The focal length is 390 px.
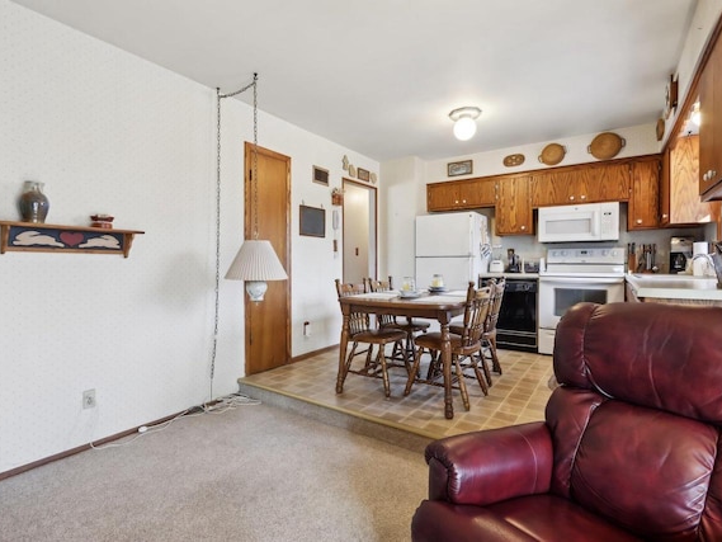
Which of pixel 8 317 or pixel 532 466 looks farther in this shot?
pixel 8 317

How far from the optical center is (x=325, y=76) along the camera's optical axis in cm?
311

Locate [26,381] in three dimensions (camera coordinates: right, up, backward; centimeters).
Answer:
(-195, -64, -221)

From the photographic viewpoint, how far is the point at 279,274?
2.98 m

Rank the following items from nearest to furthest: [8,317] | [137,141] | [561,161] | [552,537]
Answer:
[552,537] < [8,317] < [137,141] < [561,161]

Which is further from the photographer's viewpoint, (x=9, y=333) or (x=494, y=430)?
(x=9, y=333)

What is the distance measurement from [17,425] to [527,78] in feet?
13.8

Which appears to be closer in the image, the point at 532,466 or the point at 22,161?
the point at 532,466

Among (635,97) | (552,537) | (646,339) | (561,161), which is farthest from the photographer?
(561,161)

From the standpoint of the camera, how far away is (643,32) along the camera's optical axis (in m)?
2.59

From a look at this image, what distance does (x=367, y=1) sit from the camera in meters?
2.24

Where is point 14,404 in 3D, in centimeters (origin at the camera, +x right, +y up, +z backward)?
(-197, -76, -217)

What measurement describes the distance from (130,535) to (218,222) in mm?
2295

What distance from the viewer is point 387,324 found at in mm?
3800

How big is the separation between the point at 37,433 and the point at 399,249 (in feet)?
14.1

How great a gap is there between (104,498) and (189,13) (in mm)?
2722

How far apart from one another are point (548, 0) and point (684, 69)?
4.12 ft

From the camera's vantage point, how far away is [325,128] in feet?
14.0

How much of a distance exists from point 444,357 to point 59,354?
2.45 meters

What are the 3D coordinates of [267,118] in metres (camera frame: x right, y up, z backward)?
(-0.92, 1.49, -3.82)

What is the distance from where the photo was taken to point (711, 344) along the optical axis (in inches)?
46.9

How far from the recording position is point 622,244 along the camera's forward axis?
4.66 m

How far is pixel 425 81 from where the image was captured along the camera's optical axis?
3.21 metres
